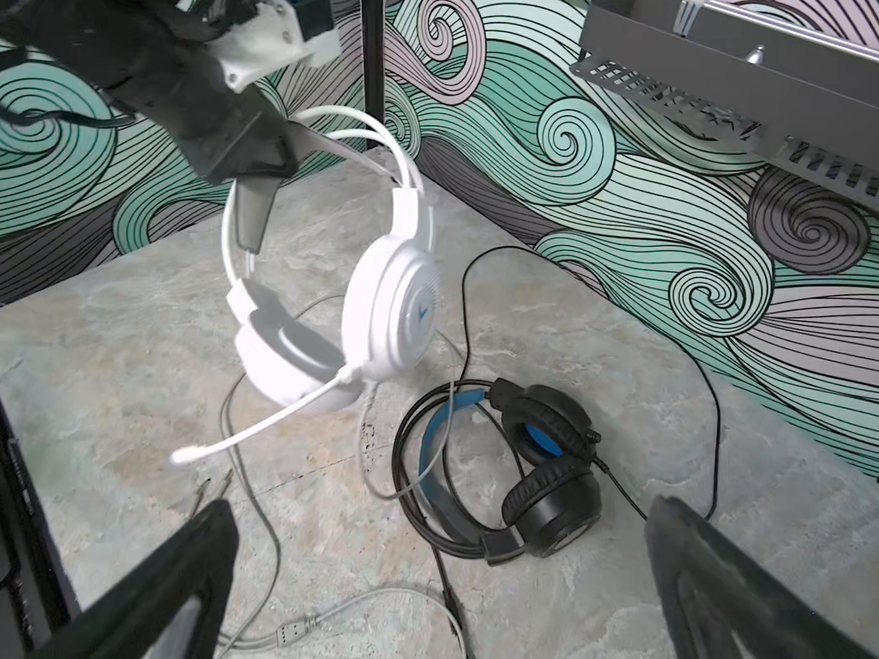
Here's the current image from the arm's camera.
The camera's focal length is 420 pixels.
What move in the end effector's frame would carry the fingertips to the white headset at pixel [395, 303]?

Left: 2.5 cm / down: 4.1 cm / forward: 16.7 cm.

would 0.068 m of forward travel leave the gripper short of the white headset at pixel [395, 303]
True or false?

True.

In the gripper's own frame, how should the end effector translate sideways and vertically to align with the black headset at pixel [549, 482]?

Right: 10.5 cm / down: 24.6 cm.

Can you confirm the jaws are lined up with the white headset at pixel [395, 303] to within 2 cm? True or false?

False.

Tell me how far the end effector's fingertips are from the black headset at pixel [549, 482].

33.9 cm.

